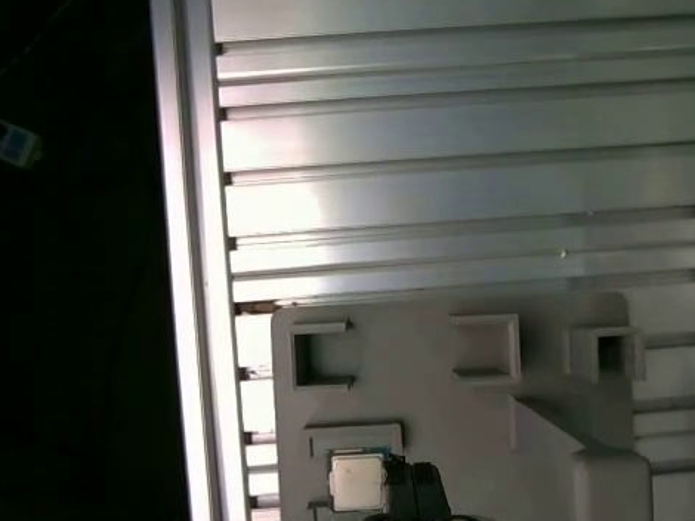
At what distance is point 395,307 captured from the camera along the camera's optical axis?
354 millimetres

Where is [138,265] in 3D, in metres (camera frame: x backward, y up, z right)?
(-1.213, -0.012, -0.422)

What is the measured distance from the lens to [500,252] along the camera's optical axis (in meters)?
0.359

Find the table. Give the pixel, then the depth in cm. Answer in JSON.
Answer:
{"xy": [507, 113], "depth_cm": 36.2}

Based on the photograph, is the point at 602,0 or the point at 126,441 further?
the point at 126,441

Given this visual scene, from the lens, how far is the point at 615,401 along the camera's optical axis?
34.4 cm

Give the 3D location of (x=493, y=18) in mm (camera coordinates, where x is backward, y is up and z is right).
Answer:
(-365, 149, 90)

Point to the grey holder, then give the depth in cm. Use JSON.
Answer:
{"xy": [507, 425], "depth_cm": 34.5}

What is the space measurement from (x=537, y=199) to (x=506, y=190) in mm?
20

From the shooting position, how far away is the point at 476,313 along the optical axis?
352 mm

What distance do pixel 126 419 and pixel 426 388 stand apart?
101.6 cm

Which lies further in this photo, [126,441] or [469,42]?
[126,441]

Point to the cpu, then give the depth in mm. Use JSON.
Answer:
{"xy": [355, 481], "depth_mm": 335}

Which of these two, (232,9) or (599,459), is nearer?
(599,459)

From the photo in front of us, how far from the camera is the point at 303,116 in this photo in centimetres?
36.9

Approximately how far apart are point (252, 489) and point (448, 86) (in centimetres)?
27.7

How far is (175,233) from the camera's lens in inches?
14.49

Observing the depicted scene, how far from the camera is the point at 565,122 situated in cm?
36.0

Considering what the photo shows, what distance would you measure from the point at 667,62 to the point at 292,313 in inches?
10.99

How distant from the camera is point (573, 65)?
14.23 inches
